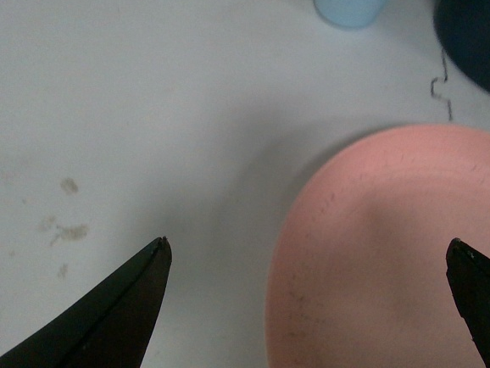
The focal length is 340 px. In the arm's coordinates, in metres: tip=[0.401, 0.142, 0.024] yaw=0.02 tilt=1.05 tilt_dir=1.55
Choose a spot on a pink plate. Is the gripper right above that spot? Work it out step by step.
Pink plate: pixel (360, 298)
Going straight down, the gripper lands at: (269, 295)
Gap right in the image ≈ 0.054 m
Gap up in the image ≈ 0.002 m
Image right, in the arm's axes = (cos(yaw), sin(yaw)) = (cos(0.02), sin(0.02)) = (1.000, 0.020)
Image up, in the arm's axes = (-sin(yaw), cos(yaw)) = (-0.020, 1.000)
Move = gap right · image right + gap up · image up = 0.054 · (1.000, 0.020) + 0.002 · (-0.020, 1.000) = (0.054, 0.003) m
Target = tip + move = (0.401, 0.142) + (0.054, 0.003) = (0.455, 0.145) m
Distance to move = √(0.054² + 0.003²) = 0.054 m
Lined up (within 0.02 m)? 0.054 ≥ 0.02, so no
